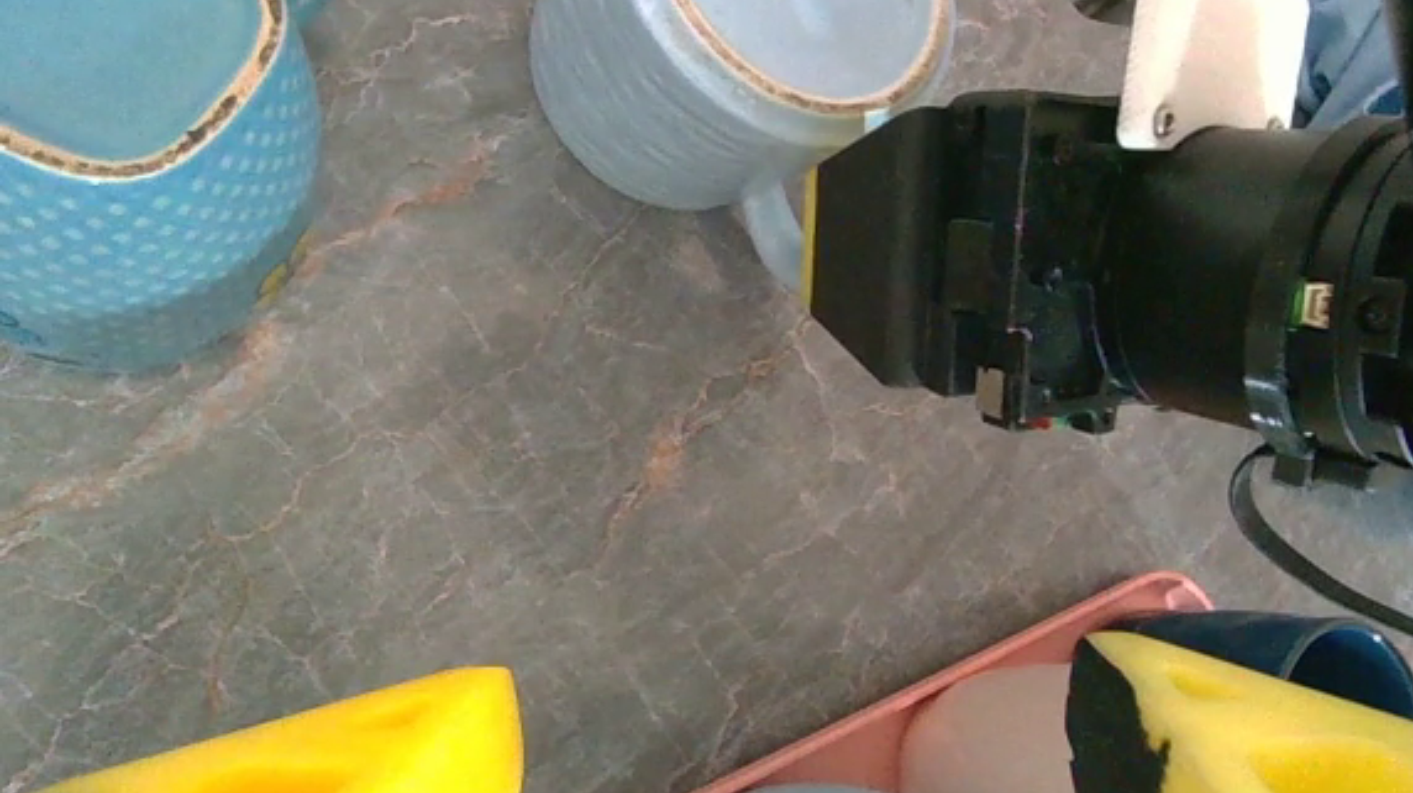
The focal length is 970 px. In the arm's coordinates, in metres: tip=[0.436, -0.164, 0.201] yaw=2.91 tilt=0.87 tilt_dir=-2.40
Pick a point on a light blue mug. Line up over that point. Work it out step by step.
Light blue mug: pixel (156, 77)
Where the gripper would land: (396, 609)
Offset right in the picture ≈ -0.062 m
Offset up in the picture ≈ 0.085 m
Picture right, in the arm's axes = (cos(yaw), sin(yaw)) = (cos(2.91), sin(2.91)) = (-0.973, 0.230)
Picture up, in the arm's axes = (-sin(yaw), cos(yaw)) = (-0.230, -0.973)
Move = offset right × picture right + offset up × picture up = -0.062 × (-0.973, 0.230) + 0.085 × (-0.230, -0.973) = (0.041, -0.097) m
Goal = tip + move = (0.436, -0.164) + (0.041, -0.097) = (0.477, -0.261) m
Length of the move = √(0.041² + (-0.097)²) = 0.105 m
Lined up before the move (within 0.02 m)? 0.105 ≥ 0.02, so no
